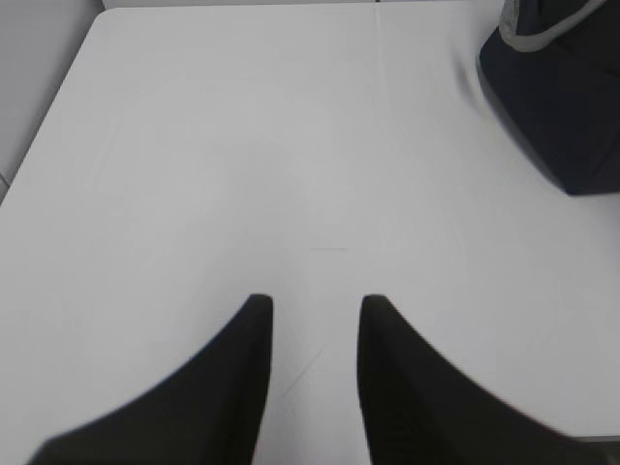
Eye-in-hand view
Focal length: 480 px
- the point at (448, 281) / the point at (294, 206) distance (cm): 15.4
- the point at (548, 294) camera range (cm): 39.0
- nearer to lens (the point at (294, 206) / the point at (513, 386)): point at (513, 386)
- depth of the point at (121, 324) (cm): 37.9
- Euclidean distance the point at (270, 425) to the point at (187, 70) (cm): 43.4
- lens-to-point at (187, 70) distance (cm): 59.0
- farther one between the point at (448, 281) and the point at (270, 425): point at (448, 281)
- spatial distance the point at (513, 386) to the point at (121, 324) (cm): 29.9
